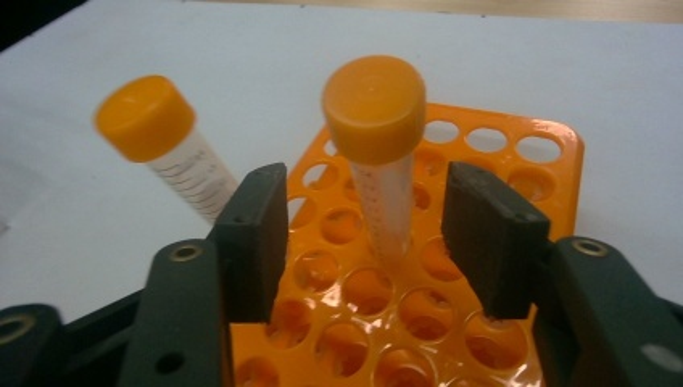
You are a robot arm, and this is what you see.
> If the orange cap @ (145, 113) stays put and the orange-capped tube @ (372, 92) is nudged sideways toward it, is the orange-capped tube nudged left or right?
left
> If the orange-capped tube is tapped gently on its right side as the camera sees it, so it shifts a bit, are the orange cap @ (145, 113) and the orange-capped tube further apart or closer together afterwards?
closer together
